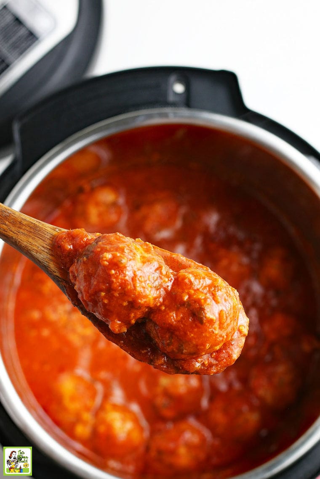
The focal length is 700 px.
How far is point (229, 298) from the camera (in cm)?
28.6
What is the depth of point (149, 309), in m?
0.283
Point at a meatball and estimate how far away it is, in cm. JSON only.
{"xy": [120, 280], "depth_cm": 27.2}
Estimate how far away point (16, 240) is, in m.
0.318
